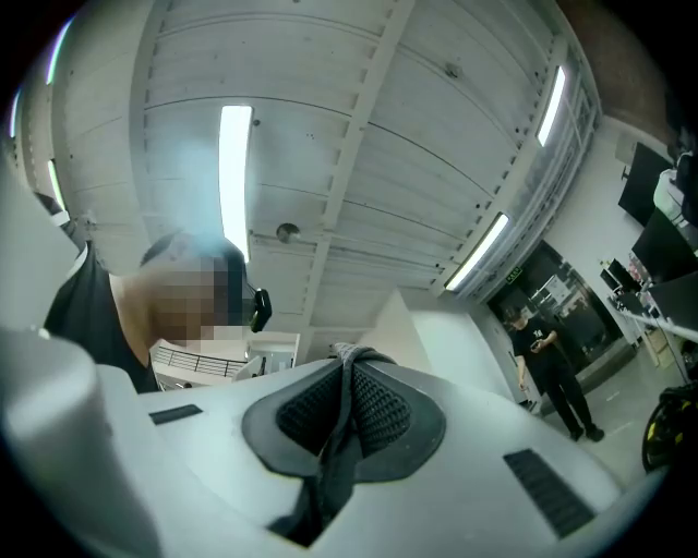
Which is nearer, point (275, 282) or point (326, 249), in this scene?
point (326, 249)

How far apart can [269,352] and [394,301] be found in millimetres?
9383

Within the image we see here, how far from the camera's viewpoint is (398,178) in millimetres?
1461

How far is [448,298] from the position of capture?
288.6 centimetres

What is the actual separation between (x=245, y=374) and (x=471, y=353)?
5.635 m

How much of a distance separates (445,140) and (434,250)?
1428mm

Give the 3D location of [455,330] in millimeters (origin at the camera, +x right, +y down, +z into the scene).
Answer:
(1699, 818, 2250)

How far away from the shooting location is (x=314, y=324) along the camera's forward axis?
279.3cm

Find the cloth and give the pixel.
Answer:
[332,480]

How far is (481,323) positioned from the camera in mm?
2662

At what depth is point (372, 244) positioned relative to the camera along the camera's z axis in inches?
77.93

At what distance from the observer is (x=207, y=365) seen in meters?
5.668

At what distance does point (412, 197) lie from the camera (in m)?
1.628

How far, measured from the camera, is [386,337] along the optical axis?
2.663m

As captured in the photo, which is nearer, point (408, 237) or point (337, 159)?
point (337, 159)

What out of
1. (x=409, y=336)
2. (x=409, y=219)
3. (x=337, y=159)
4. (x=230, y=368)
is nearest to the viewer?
(x=337, y=159)

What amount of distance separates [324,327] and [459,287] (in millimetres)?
2826

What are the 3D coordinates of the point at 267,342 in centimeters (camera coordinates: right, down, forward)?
(-432.5, 348.3, 810.5)
